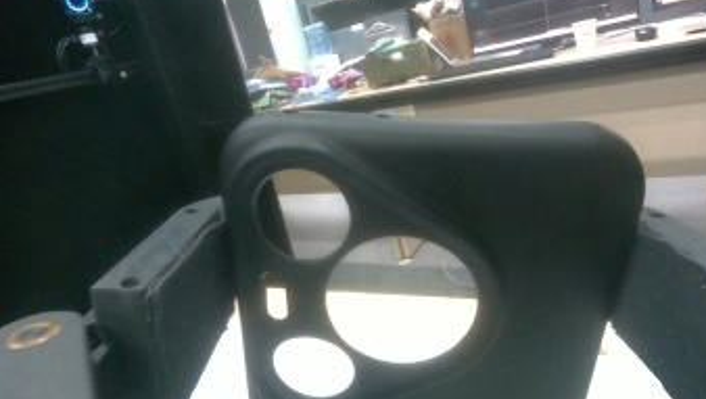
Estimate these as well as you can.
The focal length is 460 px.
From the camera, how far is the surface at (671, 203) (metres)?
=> About 1.852 metres
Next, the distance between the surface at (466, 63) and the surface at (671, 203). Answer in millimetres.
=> About 1072 millimetres
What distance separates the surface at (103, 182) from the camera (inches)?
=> About 54.1 inches
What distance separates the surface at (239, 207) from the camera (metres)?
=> About 0.087 metres
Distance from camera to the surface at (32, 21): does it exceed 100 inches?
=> No
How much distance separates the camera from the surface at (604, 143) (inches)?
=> About 3.0 inches
